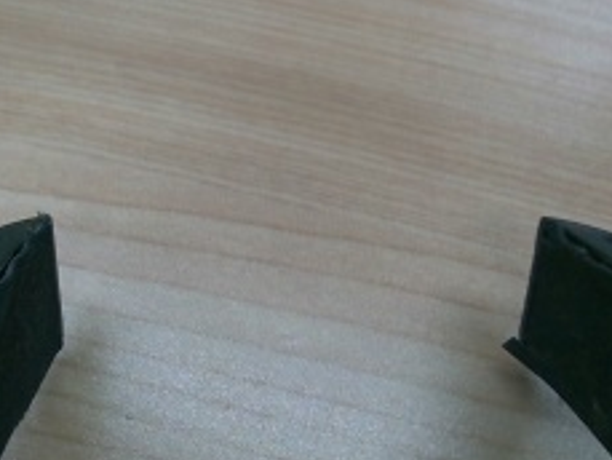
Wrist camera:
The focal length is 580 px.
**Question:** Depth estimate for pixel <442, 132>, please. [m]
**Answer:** 0.135m

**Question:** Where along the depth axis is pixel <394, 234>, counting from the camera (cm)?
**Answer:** 12.1cm

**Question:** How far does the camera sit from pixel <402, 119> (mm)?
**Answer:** 135mm

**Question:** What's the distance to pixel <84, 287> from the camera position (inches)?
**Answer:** 4.2in

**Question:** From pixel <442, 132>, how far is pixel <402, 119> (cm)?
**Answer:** 0.9cm

